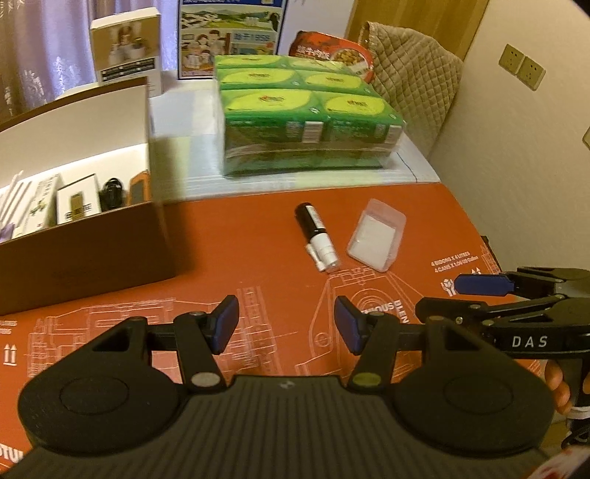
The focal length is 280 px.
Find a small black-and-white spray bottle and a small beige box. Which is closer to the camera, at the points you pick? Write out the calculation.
Small black-and-white spray bottle: pixel (316, 236), depth ≈ 31.3 cm
Small beige box: pixel (127, 48), depth ≈ 35.6 cm
Depths: 31.3 < 35.6
Answer: small black-and-white spray bottle
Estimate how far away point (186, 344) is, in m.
0.077
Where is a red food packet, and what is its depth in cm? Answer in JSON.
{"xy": [332, 52], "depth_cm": 55.0}
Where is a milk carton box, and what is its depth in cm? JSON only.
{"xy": [229, 37], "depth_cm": 46.8}
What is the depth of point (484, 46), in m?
0.596
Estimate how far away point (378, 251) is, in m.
0.337
